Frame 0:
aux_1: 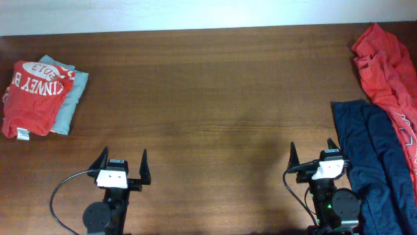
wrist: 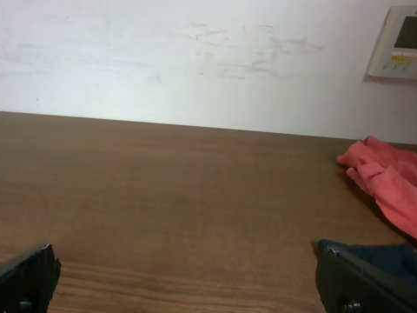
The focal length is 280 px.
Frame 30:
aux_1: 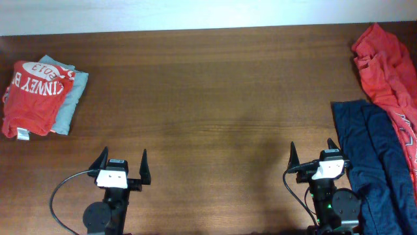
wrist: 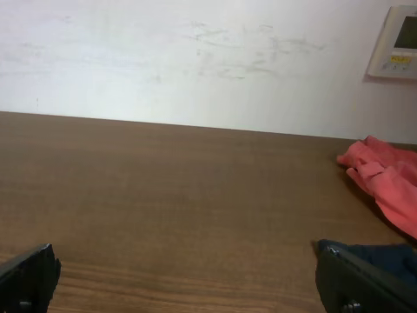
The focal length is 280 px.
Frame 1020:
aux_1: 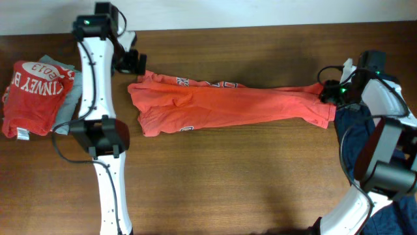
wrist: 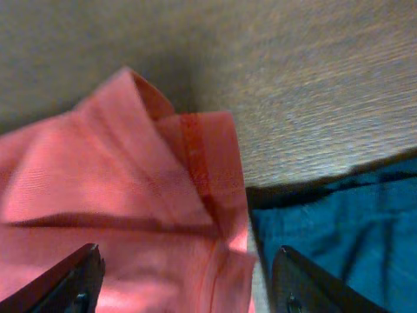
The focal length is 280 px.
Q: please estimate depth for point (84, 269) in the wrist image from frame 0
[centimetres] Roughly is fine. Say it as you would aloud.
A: twenty-eight centimetres
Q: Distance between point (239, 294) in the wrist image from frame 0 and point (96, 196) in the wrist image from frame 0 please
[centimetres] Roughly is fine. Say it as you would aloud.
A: twenty-three centimetres
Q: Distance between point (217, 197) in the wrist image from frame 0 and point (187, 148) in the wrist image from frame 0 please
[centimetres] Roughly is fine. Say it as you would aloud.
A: fifteen centimetres
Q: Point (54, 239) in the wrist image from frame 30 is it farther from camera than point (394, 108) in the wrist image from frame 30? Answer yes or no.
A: no
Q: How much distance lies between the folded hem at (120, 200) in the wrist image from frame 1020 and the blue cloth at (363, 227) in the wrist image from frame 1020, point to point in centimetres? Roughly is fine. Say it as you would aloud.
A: eleven centimetres
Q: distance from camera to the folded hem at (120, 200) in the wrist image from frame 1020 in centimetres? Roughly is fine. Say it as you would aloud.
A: thirteen centimetres
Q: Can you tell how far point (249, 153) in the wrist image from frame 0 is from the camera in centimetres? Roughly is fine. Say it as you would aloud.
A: fifty-four centimetres
